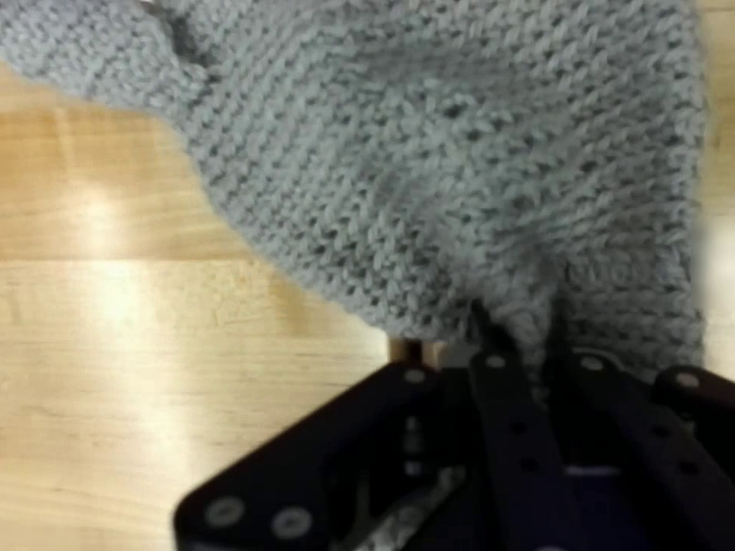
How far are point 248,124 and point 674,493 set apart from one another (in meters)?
0.141

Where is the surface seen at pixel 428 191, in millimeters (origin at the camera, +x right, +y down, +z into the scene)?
(17, -23, 151)

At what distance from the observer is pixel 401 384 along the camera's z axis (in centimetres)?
11.5

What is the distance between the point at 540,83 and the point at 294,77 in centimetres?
6.8

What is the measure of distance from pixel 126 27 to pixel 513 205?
0.121 metres

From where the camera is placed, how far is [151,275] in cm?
19.9

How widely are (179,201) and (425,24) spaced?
0.320 ft

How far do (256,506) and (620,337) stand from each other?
0.335 ft

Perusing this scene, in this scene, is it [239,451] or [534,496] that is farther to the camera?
[239,451]

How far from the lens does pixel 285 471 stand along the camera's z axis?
0.301ft

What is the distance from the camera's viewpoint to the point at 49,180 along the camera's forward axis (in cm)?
20.4

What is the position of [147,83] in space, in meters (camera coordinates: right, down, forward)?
(-0.064, -0.057, 0.171)

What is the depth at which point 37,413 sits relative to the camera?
22.4 centimetres

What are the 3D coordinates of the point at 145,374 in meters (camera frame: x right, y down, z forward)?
(-0.079, 0.035, 0.207)

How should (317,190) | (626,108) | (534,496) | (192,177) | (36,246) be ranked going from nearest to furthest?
(534,496), (626,108), (317,190), (192,177), (36,246)

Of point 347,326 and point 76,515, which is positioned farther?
point 76,515

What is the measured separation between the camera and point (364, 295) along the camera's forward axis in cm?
16.2

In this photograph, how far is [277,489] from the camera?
3.45 inches

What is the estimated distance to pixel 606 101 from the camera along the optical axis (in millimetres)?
134

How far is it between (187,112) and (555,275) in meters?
0.117

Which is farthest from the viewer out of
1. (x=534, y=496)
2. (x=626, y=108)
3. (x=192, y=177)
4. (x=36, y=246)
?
(x=36, y=246)

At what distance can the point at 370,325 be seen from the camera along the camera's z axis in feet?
0.549
